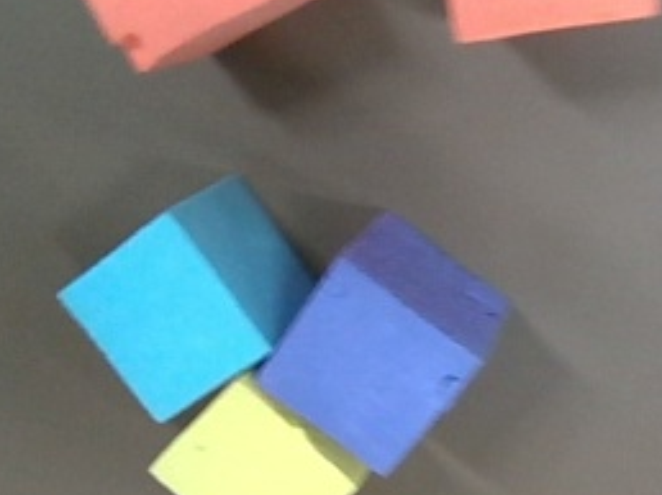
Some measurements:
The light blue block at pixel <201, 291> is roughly eighty millimetres across.
